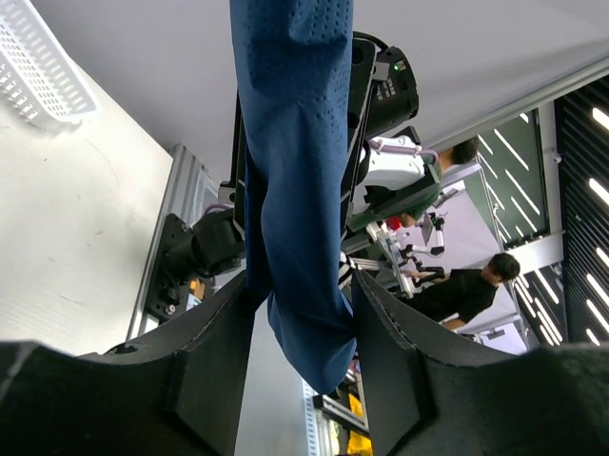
Which one is more distant from the lens: point (68, 156) or point (268, 230)?
Answer: Point (68, 156)
Which one is farther, camera-wise: point (141, 339) or point (68, 415)?
Answer: Point (141, 339)
Tell which is farther away: point (163, 236) or point (163, 331).
Answer: Point (163, 236)
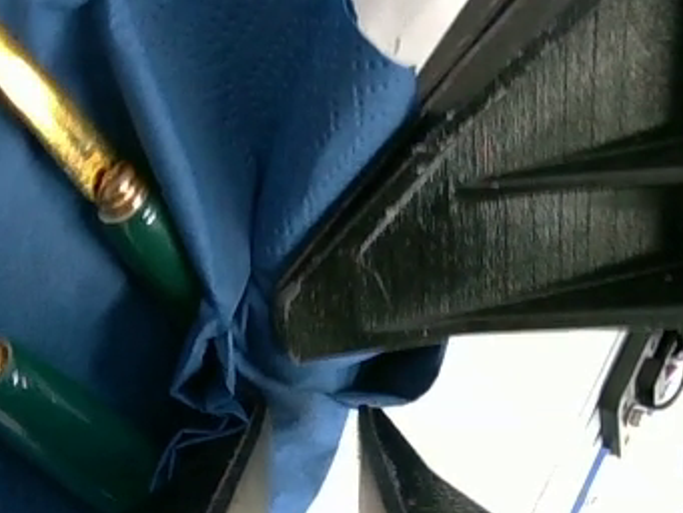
Which one is more distant from the lens: point (207, 203) or point (671, 411)?
Answer: Point (671, 411)
Which one is farther, camera-wise: point (333, 135) or point (439, 61)?
Answer: Point (439, 61)
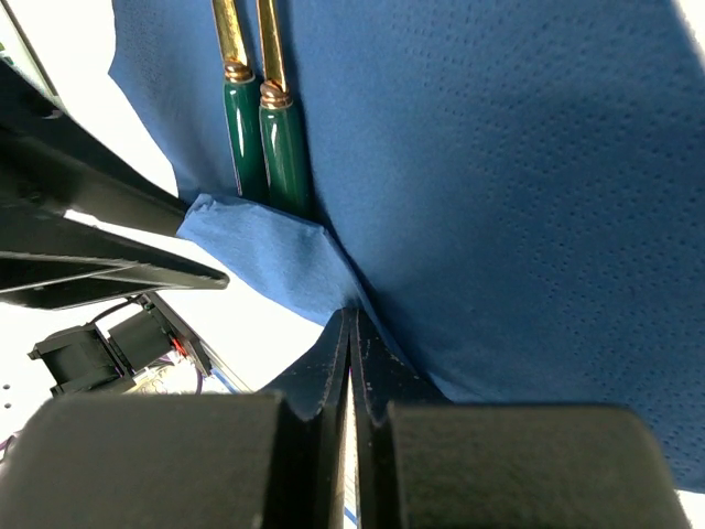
Which one is more distant from the lens: point (468, 215) or point (338, 245)?
Answer: Point (338, 245)
Which one is farther, camera-wise: point (636, 416) or point (99, 200)?
Answer: Point (99, 200)
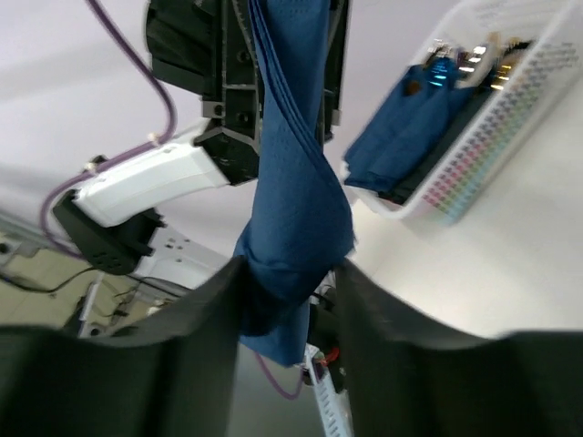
Which one is more distant from the lens: point (280, 416) or point (526, 265)?
Answer: Point (280, 416)
Which one is farther, camera-wise: point (440, 269) or point (188, 184)?
Answer: Point (440, 269)
